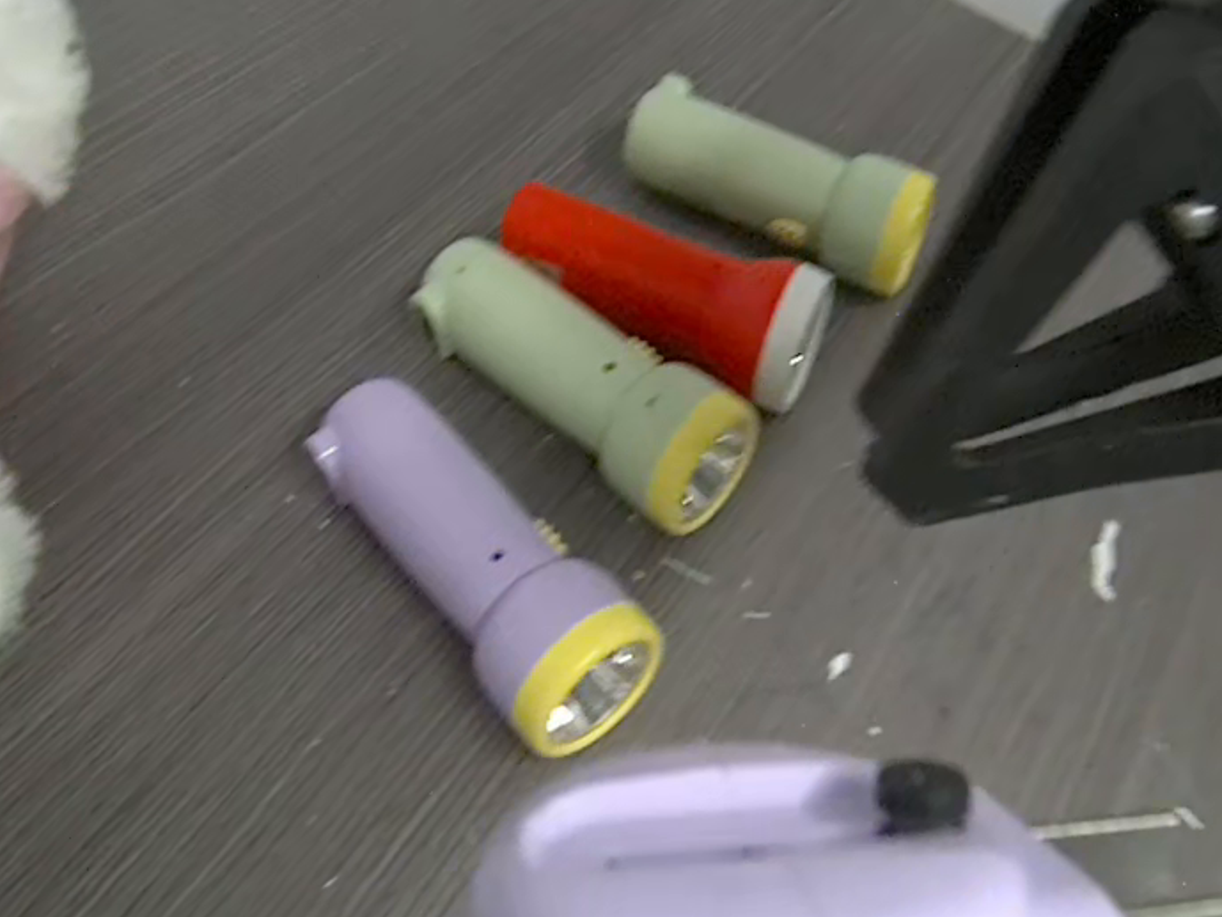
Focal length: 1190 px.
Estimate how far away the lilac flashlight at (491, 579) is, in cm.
34.0
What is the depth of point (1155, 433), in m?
0.186
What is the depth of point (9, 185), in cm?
30.1
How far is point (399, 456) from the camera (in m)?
0.343
